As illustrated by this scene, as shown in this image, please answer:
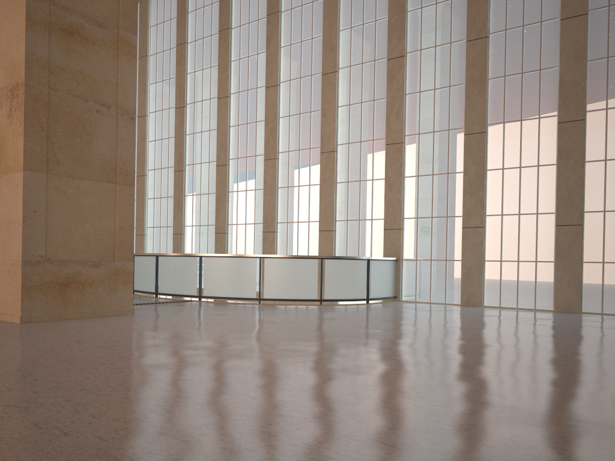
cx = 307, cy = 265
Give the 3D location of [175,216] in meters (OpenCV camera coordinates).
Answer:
(-7.33, -2.69, 29.55)

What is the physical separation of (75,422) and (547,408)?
15.8ft

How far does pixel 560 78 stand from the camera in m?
18.1

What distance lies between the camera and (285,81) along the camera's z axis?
25199 mm

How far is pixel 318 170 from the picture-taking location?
2409 centimetres

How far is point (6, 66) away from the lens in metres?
12.7

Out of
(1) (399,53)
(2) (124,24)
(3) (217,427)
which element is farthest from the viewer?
(1) (399,53)

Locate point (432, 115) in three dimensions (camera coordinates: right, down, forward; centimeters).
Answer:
(491, -590, 2093)

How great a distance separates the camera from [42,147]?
12.5 meters

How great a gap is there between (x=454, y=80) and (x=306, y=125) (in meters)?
7.03

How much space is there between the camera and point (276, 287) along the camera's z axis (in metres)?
18.8

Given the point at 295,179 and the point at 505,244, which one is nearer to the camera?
the point at 505,244

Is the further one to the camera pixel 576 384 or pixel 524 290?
pixel 524 290

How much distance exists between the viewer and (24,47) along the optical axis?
12.2 m

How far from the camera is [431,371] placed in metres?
7.59

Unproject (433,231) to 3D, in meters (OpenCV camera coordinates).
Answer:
(4.96, -1.33, 20.86)

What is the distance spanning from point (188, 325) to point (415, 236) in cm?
1163

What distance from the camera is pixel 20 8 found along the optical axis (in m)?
12.3

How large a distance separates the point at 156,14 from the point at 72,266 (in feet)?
75.8

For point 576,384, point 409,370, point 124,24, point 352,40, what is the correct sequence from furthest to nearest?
point 352,40 → point 124,24 → point 409,370 → point 576,384

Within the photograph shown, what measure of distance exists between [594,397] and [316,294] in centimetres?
1302

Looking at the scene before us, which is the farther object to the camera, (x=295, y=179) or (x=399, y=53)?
(x=295, y=179)

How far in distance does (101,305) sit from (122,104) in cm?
539
